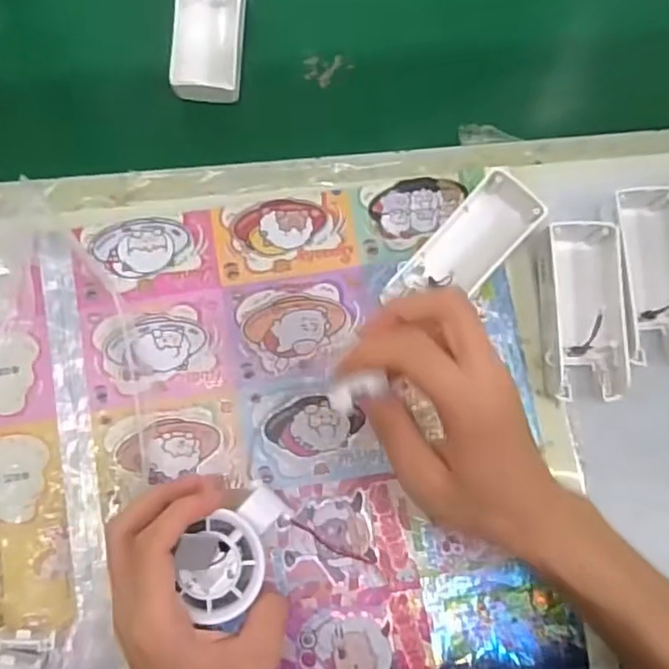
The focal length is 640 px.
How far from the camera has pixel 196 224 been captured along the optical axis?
418mm

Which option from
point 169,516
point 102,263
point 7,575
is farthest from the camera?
point 102,263

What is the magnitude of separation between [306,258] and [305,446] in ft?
0.400

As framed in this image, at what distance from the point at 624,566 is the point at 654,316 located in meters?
0.169

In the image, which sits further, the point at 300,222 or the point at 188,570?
the point at 300,222

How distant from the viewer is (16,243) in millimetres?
389

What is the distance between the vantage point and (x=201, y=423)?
1.268ft

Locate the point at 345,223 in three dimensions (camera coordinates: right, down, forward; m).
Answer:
(0.006, -0.068, 0.423)

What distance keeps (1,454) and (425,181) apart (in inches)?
12.53

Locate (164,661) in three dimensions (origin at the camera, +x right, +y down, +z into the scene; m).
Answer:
(-0.082, 0.156, 0.286)

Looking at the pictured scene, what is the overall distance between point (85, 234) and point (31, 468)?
0.149 metres

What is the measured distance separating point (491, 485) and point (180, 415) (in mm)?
195

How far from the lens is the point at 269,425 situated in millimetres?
390

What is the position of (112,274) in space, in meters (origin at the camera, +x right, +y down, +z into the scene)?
(-0.142, -0.035, 0.405)

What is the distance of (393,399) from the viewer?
0.304m

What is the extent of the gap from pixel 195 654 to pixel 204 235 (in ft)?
0.821

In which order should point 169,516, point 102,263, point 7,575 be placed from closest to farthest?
point 169,516, point 7,575, point 102,263

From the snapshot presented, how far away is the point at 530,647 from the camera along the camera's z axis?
0.364m

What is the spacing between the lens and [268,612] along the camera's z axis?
1.024 ft

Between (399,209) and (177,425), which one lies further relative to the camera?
(399,209)

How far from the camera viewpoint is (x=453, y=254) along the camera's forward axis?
1.348ft

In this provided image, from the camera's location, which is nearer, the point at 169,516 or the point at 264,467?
the point at 169,516

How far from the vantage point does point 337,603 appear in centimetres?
36.4
